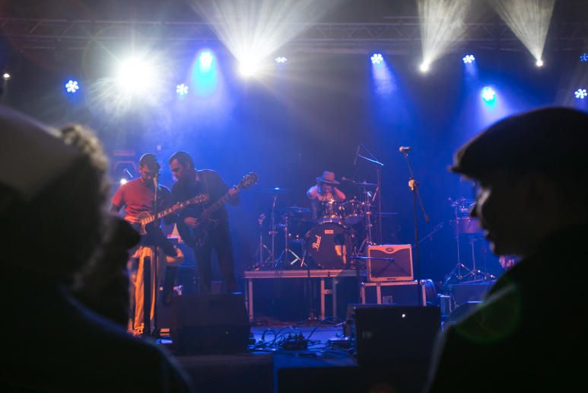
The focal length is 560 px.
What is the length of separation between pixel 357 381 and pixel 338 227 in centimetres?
649

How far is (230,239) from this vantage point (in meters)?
8.54

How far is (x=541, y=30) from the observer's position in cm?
1085

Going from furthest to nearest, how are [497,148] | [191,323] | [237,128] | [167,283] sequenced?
[237,128], [167,283], [191,323], [497,148]

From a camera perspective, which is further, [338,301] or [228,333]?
[338,301]

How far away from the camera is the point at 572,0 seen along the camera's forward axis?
10.2 m

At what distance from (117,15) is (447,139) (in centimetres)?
791

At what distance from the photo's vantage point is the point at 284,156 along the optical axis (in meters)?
13.7

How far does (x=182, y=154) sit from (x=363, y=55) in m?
6.09

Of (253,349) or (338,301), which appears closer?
(253,349)

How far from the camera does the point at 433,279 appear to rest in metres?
12.9

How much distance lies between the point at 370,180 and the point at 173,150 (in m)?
4.71

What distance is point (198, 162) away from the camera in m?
13.2

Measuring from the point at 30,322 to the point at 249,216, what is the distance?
12097 millimetres

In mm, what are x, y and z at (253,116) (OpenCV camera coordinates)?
(-980, -1953, 13526)

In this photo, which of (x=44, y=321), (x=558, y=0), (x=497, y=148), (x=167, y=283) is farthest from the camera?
(x=558, y=0)

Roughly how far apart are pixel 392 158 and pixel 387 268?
375 cm

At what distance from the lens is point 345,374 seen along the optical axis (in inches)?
192

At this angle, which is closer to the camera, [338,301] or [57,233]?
[57,233]

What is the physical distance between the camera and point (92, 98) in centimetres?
1209

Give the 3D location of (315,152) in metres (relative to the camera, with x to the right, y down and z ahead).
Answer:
(0.53, -1.08, 13.78)

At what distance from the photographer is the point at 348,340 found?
657 centimetres

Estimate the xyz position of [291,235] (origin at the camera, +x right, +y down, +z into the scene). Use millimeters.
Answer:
(-48, 844, 12140)
